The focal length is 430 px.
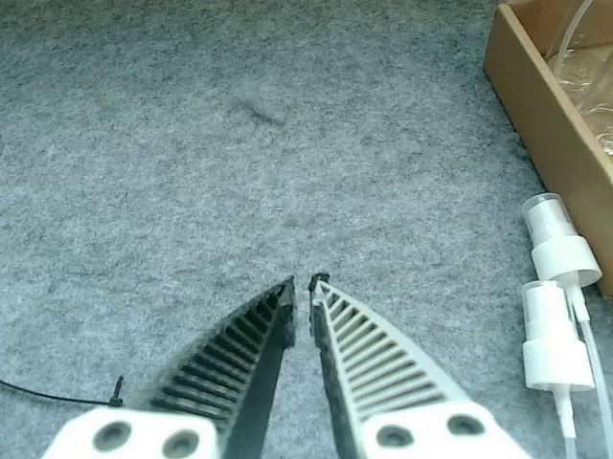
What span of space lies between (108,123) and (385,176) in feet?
0.559

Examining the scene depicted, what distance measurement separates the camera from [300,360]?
0.188 m

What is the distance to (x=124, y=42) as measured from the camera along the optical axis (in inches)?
11.78

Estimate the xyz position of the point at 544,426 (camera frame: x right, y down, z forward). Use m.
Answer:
(0.092, 0.076, 0.168)

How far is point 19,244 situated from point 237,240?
11.7 cm

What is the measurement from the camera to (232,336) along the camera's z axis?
0.353ft

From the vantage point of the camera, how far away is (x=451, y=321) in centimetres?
19.0

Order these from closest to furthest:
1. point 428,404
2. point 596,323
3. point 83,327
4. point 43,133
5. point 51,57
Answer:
1. point 428,404
2. point 596,323
3. point 83,327
4. point 43,133
5. point 51,57

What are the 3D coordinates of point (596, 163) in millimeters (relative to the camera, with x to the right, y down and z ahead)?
(116, -27, 174)

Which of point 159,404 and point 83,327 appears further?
point 83,327

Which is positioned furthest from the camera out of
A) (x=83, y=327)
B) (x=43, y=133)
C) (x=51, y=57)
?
(x=51, y=57)

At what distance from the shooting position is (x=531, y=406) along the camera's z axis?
171 mm

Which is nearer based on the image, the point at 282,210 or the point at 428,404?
the point at 428,404

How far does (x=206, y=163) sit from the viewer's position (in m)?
0.244

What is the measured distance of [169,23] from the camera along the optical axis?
0.304 m

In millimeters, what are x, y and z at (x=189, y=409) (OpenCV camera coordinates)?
(-23, 35, 85)

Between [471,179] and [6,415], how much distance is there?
0.801ft

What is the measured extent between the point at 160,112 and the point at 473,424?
247 millimetres

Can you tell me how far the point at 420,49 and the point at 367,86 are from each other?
0.045 metres

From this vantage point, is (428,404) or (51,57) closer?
(428,404)

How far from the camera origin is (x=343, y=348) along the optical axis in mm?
103

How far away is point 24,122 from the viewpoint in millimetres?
272

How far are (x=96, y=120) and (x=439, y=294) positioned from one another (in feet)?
0.736
